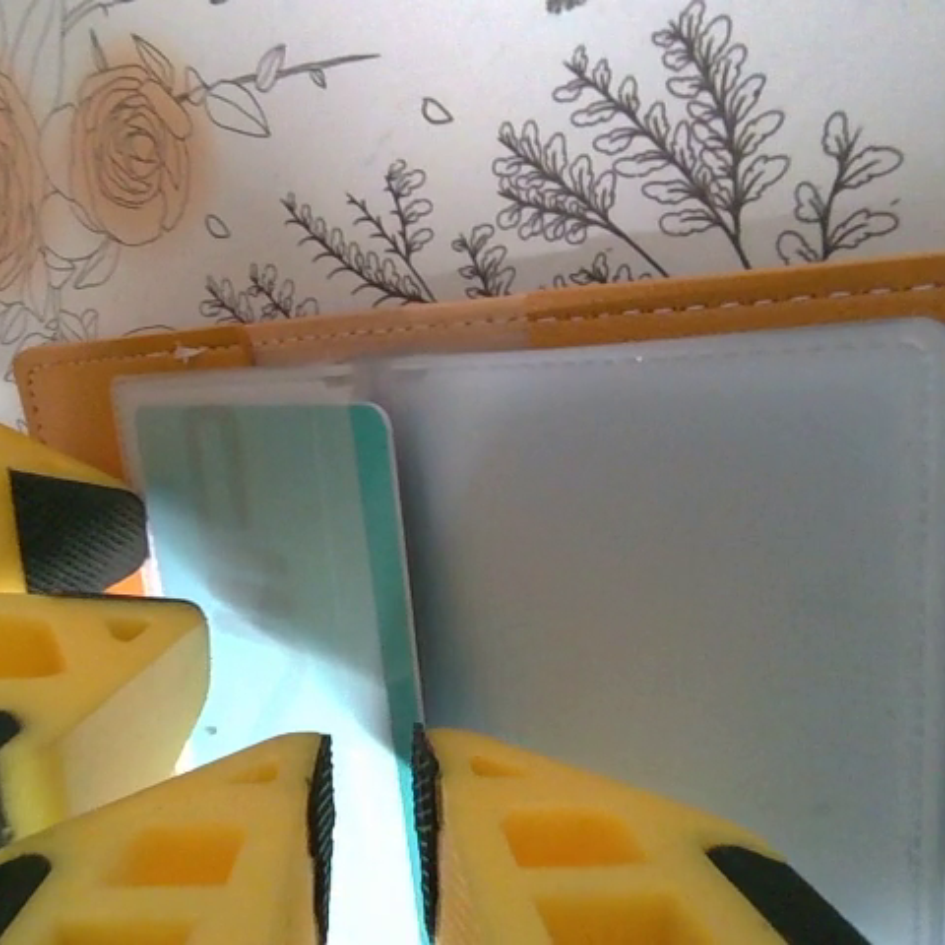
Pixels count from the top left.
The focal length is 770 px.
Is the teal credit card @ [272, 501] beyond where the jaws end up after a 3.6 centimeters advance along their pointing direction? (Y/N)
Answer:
N
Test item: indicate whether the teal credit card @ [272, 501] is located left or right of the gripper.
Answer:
left
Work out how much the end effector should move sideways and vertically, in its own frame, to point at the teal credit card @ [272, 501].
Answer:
1.3 centimeters to the left / 2.5 centimeters up
